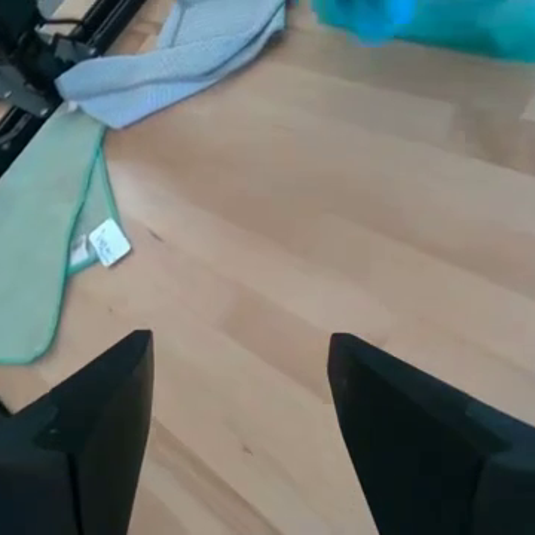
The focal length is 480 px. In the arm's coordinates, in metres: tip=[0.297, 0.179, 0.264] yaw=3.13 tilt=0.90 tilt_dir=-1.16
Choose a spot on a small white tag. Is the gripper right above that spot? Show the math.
Small white tag: pixel (109, 242)
Going straight down, the gripper lands at: (403, 444)
Gap right in the image ~ -0.266 m
Gap up in the image ~ 0.218 m
Image right, in the arm's axes = (cos(yaw), sin(yaw)) = (cos(3.13), sin(3.13)) = (-1.000, 0.012)
Image up, in the arm's axes = (-sin(yaw), cos(yaw)) = (-0.012, -1.000)
Move = gap right * image right + gap up * image up = -0.266 * (-1.000, 0.012) + 0.218 * (-0.012, -1.000) = (0.263, -0.221) m
Target = tip + move = (0.297, 0.179) + (0.263, -0.221) = (0.560, -0.042) m
Length of the move = sqrt(0.263**2 + (-0.221)**2) = 0.344 m
Lined up (within 0.02 m)? 0.344 >= 0.02, so no
